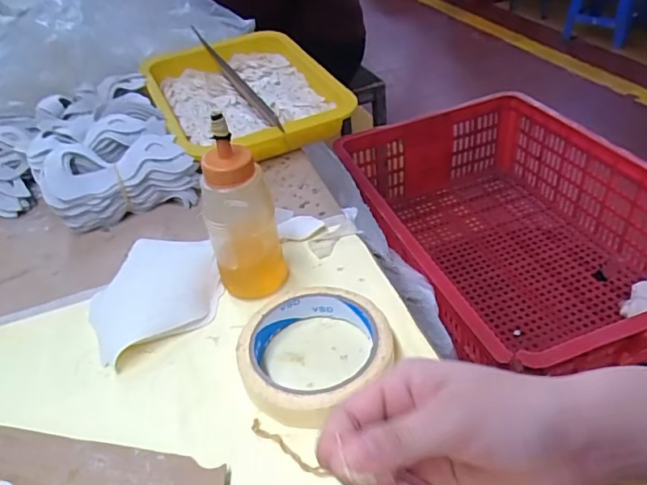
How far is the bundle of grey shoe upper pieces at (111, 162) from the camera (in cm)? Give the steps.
Opposite edges: (45, 202), (190, 156)
Real size ~ 16.3 cm
Size in pixels = sqrt((190 - 45)**2 + (202 - 156)**2) = 152 px
Focal length ~ 530 px
Depth = focal length * real size / size in pixels = 530 * 16.3 / 152 = 56.8 cm
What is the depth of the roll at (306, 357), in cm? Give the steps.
Opposite edges: (253, 402), (369, 299)
Real size ~ 10.0 cm
Size in pixels = sqrt((369 - 253)**2 + (402 - 299)**2) = 155 px
Depth = focal length * real size / size in pixels = 530 * 10.0 / 155 = 34.2 cm
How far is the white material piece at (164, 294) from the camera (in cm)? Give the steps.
Opposite edges: (90, 303), (217, 302)
Real size ~ 9.9 cm
Size in pixels = sqrt((217 - 90)**2 + (303 - 302)**2) = 127 px
Depth = focal length * real size / size in pixels = 530 * 9.9 / 127 = 41.3 cm
